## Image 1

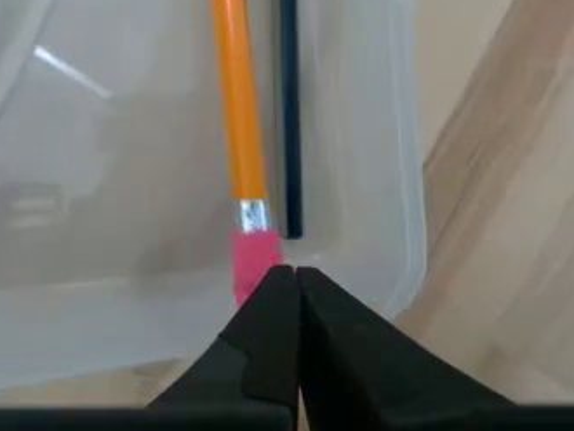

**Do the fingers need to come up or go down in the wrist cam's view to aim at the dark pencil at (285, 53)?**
Up

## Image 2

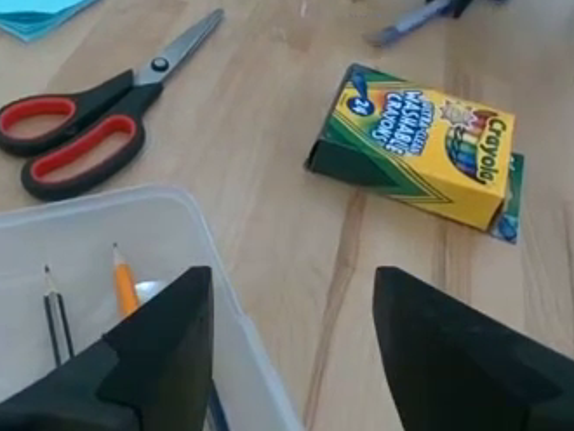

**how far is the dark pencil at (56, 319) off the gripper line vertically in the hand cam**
0.074 metres down

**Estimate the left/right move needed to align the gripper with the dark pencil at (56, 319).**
0.090 metres to the left

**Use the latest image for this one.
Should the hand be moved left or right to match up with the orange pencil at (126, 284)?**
Left

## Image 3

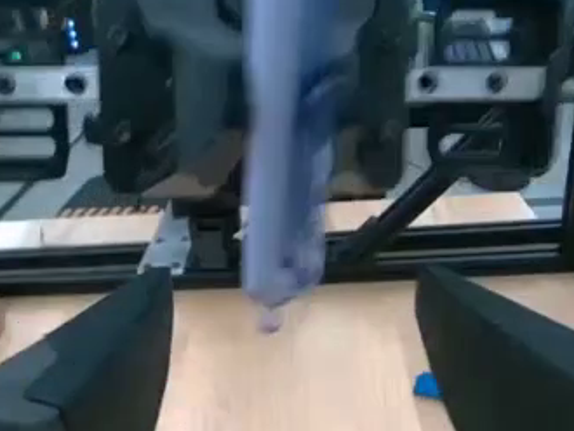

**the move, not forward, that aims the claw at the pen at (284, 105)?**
0.004 metres to the left; 0.039 metres up

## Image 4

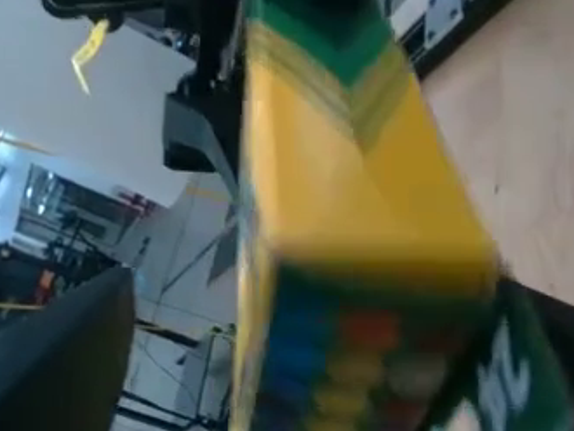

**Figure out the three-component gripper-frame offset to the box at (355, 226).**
0.005 metres to the right; 0.026 metres up; 0.027 metres back

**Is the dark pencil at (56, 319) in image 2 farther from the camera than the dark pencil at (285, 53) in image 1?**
Yep

